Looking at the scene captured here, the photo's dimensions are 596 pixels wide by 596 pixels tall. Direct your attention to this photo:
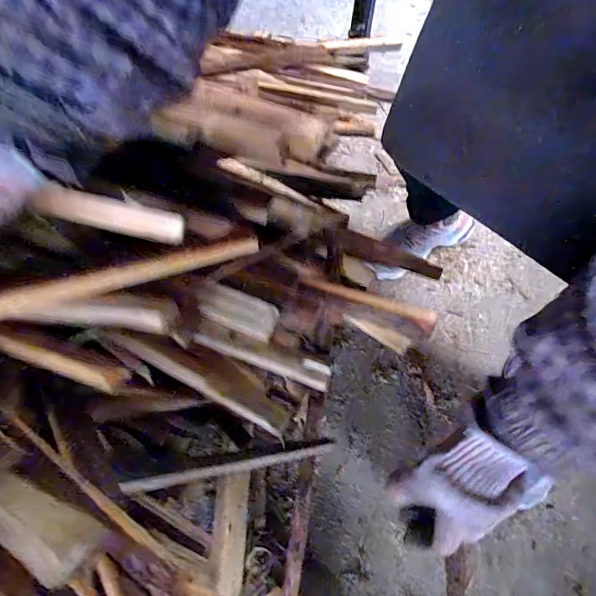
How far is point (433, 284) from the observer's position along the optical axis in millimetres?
702

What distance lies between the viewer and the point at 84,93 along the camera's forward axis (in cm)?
21.0

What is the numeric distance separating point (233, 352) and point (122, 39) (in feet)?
0.621

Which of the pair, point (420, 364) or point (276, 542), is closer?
point (276, 542)

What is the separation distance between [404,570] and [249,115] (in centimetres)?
56.6

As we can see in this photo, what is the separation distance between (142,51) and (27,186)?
0.328ft

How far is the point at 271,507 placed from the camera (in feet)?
1.725

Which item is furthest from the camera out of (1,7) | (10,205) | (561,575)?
(561,575)

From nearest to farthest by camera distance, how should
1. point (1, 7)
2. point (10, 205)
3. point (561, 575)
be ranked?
point (1, 7) < point (10, 205) < point (561, 575)

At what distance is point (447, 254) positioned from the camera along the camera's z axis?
28.63 inches

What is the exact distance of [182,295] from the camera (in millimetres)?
265

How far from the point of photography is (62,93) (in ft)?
0.691

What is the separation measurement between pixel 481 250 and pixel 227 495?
1.989ft

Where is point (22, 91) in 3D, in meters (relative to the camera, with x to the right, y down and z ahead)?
(-0.145, -0.108, 0.205)

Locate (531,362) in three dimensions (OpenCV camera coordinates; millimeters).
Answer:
(149, 41, 250)

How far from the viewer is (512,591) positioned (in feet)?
1.599

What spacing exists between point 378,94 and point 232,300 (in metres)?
0.604

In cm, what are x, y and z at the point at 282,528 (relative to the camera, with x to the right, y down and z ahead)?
(-2.1, 30.3, 51.4)

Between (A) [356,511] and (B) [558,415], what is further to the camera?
(A) [356,511]

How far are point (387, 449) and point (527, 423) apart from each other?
349 mm

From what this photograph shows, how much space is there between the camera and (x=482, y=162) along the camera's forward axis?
1.180 feet

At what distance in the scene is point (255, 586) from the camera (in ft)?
1.567

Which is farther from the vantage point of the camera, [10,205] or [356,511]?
[356,511]
